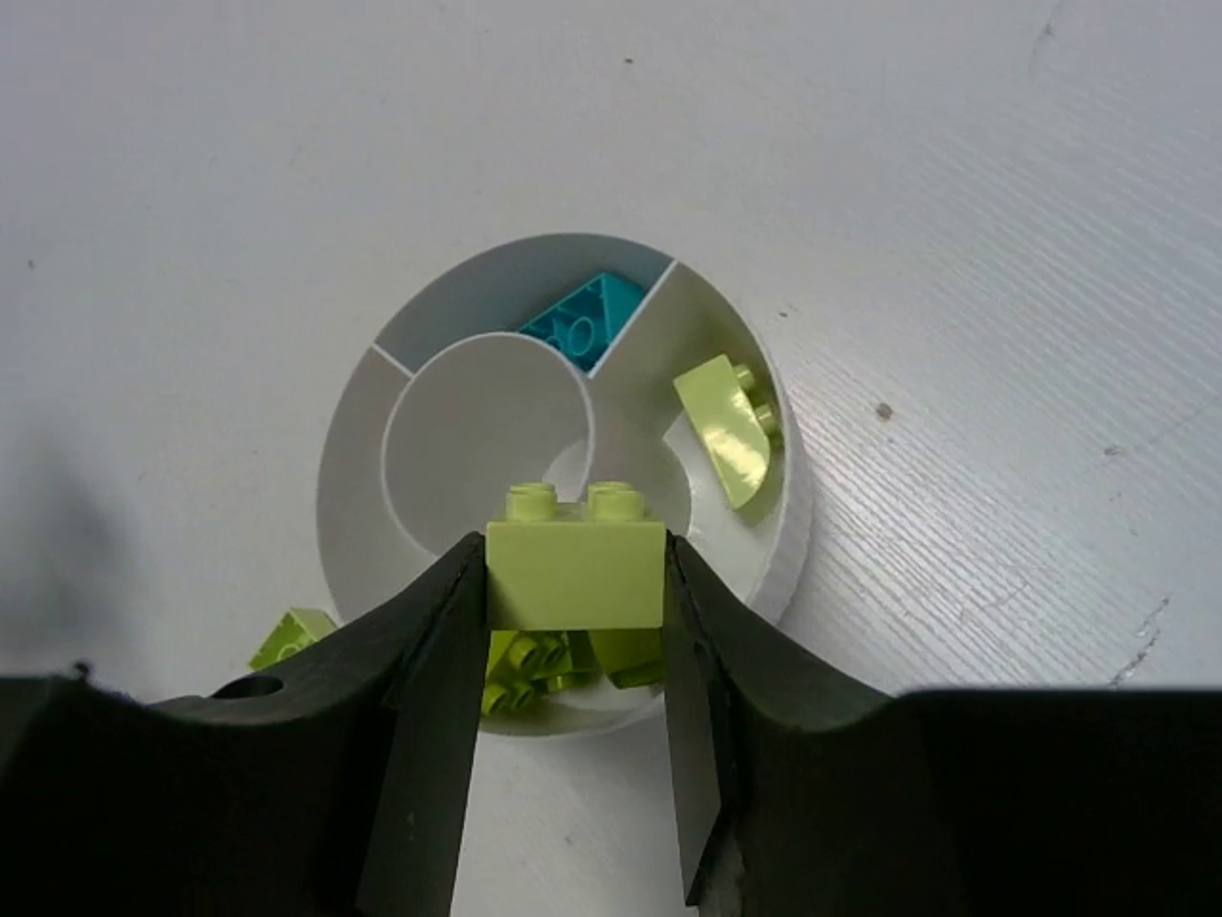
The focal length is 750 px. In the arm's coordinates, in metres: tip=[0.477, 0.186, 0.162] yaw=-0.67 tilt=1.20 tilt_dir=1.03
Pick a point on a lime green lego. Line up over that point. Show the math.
Lime green lego: at (736, 428)
Spot straight below the gripper: (579, 552)
Gap right in the image ≈ 0.020 m
Gap up in the image ≈ 0.050 m
Image right, in the arm's axes = (cos(yaw), sin(yaw)) = (cos(-0.67), sin(-0.67)) = (0.784, -0.621)
Image up, in the arm's axes = (-sin(yaw), cos(yaw)) = (0.621, 0.784)
Move = gap right * image right + gap up * image up = 0.020 * (0.784, -0.621) + 0.050 * (0.621, 0.784) = (0.047, 0.027) m
Goal = tip + move = (0.477, 0.186) + (0.047, 0.027) = (0.524, 0.213) m
Distance to move = sqrt(0.047^2 + 0.027^2) = 0.054 m
Lined up before moving (within 0.02 m)? 0.054 >= 0.02, so no
